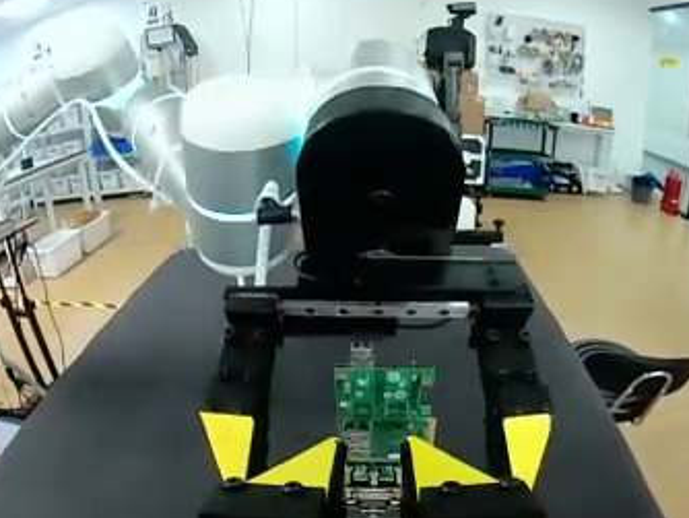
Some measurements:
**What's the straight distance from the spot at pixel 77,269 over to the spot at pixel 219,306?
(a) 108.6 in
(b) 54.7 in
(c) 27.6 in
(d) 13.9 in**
a

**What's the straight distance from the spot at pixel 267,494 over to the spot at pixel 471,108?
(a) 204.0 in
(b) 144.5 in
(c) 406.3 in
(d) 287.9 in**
b

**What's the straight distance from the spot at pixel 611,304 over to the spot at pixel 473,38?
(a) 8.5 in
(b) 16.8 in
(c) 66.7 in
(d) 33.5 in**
c

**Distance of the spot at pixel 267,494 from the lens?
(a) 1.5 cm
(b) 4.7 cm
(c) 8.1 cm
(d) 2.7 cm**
c

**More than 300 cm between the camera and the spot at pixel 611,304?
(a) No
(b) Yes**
a

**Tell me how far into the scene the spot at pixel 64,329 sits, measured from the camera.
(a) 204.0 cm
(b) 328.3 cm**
a

